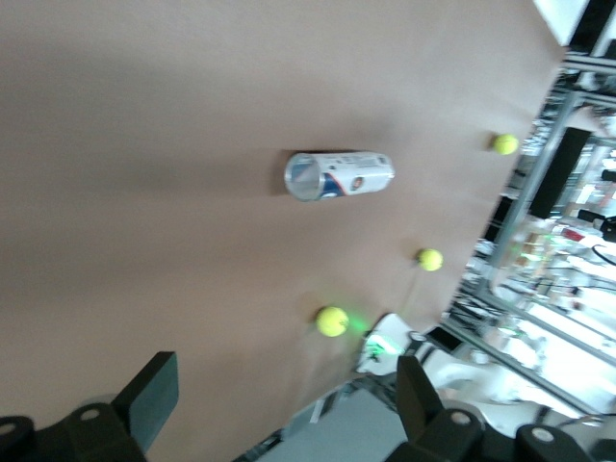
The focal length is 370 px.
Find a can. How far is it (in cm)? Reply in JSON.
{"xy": [339, 175], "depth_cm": 58.0}
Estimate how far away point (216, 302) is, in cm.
60.6
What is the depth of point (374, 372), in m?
1.17
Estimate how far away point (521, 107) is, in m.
1.28
